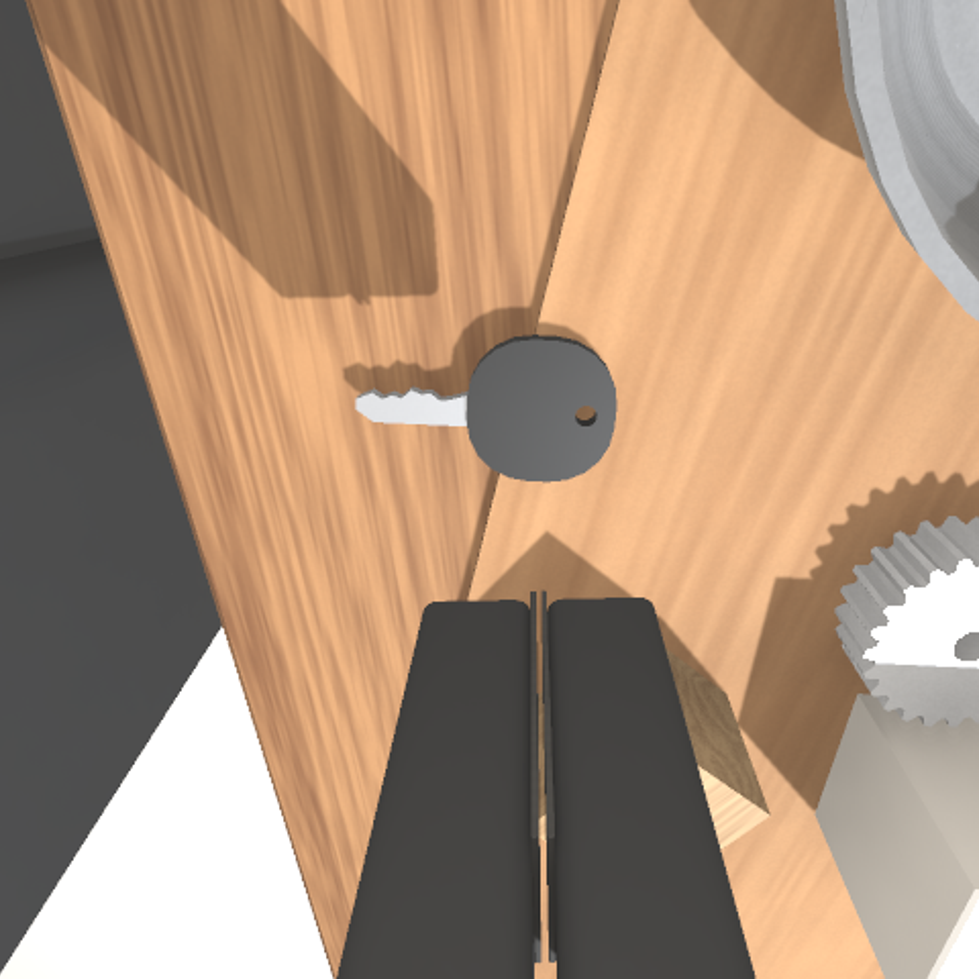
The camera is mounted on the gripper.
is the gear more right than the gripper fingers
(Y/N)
Y

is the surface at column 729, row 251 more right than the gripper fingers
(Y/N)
Y

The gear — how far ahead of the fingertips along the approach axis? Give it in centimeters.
3.9 cm

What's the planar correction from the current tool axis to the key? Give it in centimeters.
0.3 cm to the left and 1.4 cm up

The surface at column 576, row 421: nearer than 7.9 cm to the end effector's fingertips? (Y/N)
Y

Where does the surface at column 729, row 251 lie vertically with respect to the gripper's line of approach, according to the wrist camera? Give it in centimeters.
4.1 cm up

